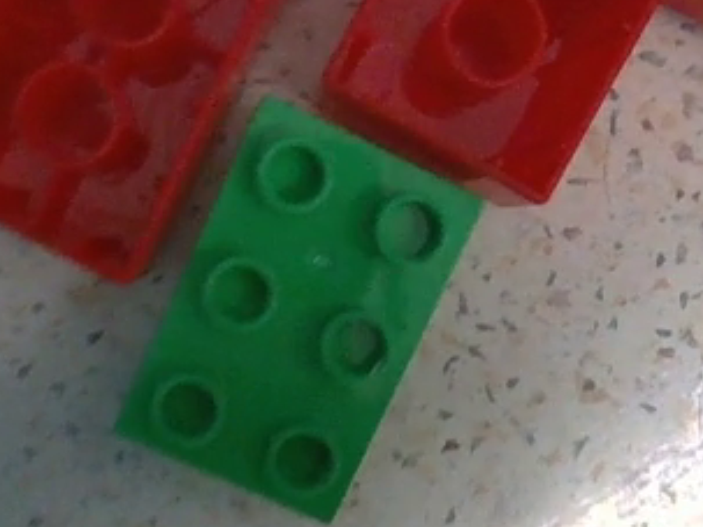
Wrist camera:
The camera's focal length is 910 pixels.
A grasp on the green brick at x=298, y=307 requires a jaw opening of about 3.1 centimetres.
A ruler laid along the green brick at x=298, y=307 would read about 4.7 centimetres.
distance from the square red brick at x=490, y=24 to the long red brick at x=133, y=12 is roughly 4.4 centimetres
